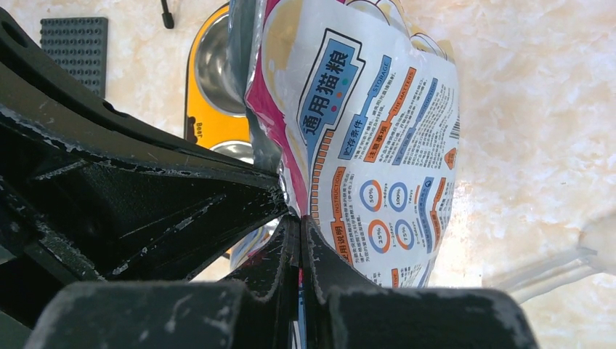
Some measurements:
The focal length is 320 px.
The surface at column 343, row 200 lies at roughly 192 millimeters from the camera.
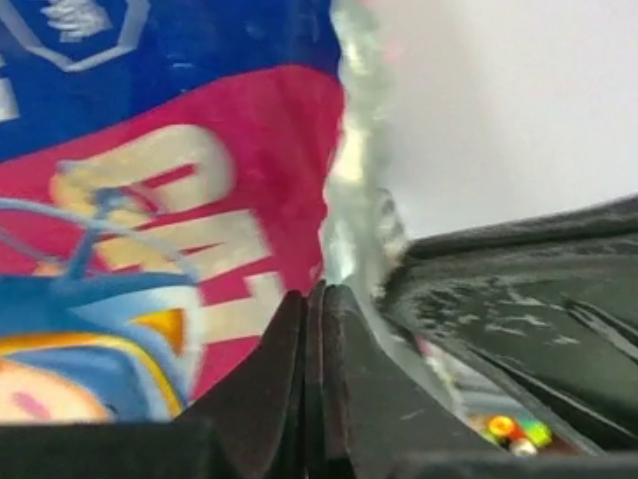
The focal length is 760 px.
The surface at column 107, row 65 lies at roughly 141 millimeters from the camera.
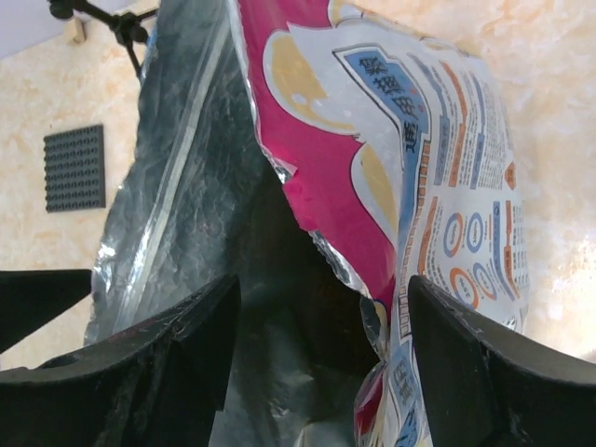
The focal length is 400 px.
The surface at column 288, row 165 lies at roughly 122 millimeters from the camera.
